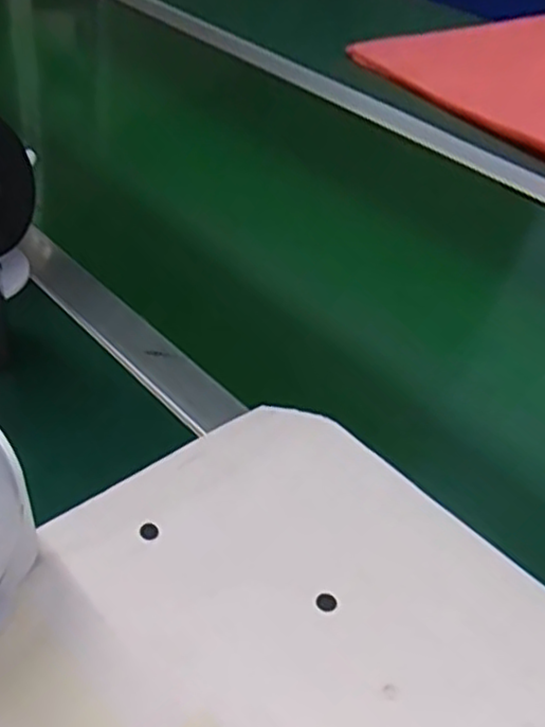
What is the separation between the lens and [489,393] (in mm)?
1363

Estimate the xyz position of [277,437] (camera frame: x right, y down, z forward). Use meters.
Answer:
(0.002, 0.047, 0.453)

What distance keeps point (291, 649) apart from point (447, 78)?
821 mm

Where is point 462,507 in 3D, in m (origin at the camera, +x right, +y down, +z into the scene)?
(0.353, 0.278, 1.410)

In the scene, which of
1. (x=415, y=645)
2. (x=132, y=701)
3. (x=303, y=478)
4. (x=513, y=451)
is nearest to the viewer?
(x=132, y=701)

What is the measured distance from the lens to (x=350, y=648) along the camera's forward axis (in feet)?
1.13

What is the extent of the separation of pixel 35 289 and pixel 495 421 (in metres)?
0.99

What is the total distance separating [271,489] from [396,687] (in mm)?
131

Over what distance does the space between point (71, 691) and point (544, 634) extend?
0.24 meters

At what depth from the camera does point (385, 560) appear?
39.2 centimetres

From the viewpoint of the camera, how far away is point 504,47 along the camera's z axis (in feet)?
3.50

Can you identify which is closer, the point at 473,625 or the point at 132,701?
the point at 132,701

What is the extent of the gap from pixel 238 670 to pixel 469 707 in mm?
107

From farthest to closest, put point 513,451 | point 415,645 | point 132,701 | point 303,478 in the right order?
point 513,451 > point 303,478 > point 415,645 > point 132,701

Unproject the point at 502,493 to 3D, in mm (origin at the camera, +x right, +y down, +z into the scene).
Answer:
(415, 248, 1391)

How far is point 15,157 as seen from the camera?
51.5 cm

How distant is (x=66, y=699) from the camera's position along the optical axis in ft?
0.99

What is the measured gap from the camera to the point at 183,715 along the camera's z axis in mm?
306

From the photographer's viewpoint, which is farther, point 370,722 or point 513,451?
point 513,451

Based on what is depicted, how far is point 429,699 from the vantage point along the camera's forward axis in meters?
0.33

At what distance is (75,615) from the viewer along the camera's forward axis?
337 millimetres

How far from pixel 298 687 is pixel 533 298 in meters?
1.06

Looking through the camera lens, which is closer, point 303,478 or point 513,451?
point 303,478
